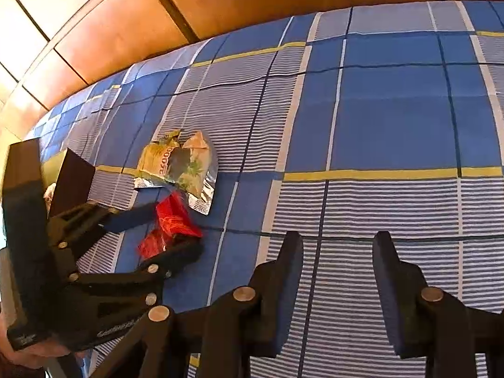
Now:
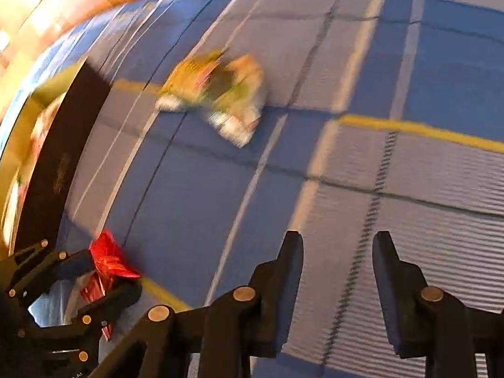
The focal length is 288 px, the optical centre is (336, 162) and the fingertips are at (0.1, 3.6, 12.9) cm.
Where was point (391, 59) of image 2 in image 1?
[324, 108]
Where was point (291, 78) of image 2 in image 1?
[240, 144]
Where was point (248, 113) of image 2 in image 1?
[206, 185]
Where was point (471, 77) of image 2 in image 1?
[397, 110]
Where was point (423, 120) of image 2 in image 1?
[354, 165]
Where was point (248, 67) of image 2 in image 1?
[202, 142]
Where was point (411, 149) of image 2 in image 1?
[346, 193]
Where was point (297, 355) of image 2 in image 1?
out of view
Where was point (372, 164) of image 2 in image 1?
[314, 212]
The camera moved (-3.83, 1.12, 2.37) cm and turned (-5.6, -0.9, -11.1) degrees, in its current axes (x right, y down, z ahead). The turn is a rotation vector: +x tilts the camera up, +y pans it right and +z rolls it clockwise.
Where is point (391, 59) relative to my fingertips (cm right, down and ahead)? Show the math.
In image 1: (324, 108)
Lens distortion: too large to triangulate
Depth ≈ 20.4 cm
Right of the camera ≈ 4.1 cm
Down from the camera ≈ -7.8 cm
From the fingertips = (right, down, depth) − fingertips = (4.1, -7.8, 20.4) − (0.1, 3.6, 12.9) = (4.0, -11.4, 7.5) cm
Between the fingers? no
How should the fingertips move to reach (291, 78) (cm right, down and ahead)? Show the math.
In image 1: (240, 144)
Lens distortion: too large to triangulate
Depth ≈ 21.2 cm
Right of the camera ≈ -3.5 cm
Down from the camera ≈ -6.4 cm
From the fingertips = (right, down, depth) − fingertips = (-3.5, -6.4, 21.2) − (0.1, 3.6, 12.9) = (-3.6, -10.0, 8.3) cm
Between the fingers? no
